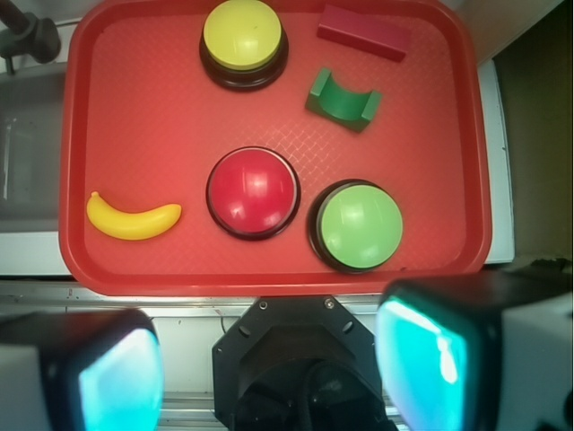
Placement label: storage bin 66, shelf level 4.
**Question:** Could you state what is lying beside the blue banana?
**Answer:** The banana is yellow rather than blue, and the nearest object to it is a red button.

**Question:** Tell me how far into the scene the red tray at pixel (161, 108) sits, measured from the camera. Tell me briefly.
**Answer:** 28.2 centimeters.

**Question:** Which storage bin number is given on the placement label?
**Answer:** The placement label gives storage bin 66.

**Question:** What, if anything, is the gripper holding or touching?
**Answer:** The gripper does not appear to be holding or touching anything.

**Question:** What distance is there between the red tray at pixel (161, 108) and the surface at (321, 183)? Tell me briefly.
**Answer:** About 17.1 centimeters, straight-line.

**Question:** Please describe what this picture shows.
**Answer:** The picture shows a robotic gripper's view of several colourful items, including round push buttons, blocks and a toy banana, arranged on a tray.

